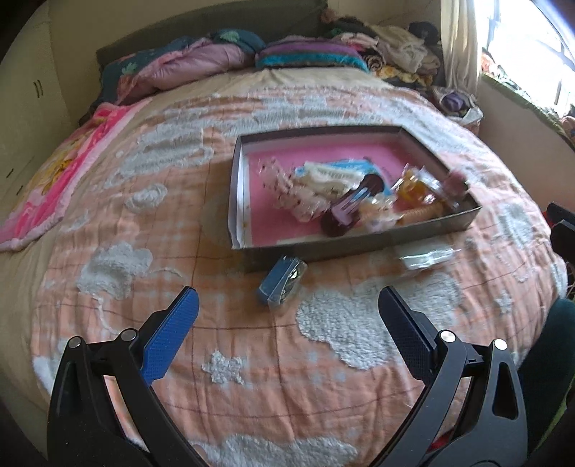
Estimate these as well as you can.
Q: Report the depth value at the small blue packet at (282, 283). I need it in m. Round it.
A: 0.17
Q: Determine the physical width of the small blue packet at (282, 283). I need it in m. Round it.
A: 0.02
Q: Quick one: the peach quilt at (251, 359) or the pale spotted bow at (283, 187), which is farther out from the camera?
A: pale spotted bow
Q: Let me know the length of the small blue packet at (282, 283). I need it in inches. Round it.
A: 2
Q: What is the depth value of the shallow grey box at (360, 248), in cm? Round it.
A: 21
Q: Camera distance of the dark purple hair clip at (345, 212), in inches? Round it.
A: 9
